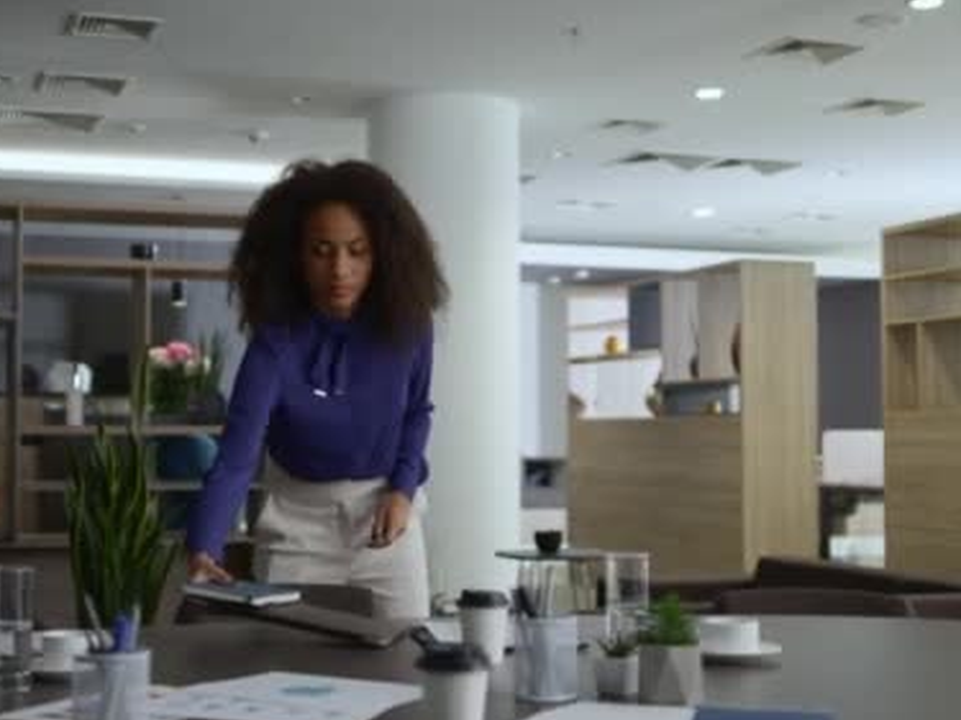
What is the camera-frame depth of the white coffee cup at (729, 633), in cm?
189.0
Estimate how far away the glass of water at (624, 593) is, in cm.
179.3
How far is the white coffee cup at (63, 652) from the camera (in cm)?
176.6
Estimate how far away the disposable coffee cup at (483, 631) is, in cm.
183.0
